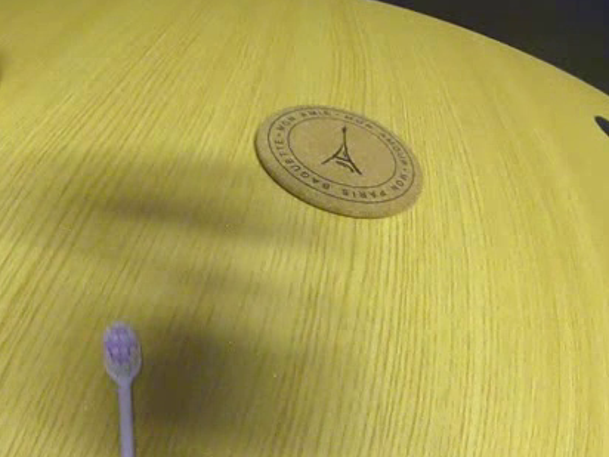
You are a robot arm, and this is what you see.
Estimate the distance that separates pixel (160, 348) and the toothbrush at (124, 439). Answer in m.
around 0.046 meters

Estimate the distance that separates pixel (300, 369) and pixel (182, 209). Answer in m.
around 0.099 meters

Estimate the distance that separates pixel (27, 342) and pixel (46, 280). Answer in m.
around 0.033 meters

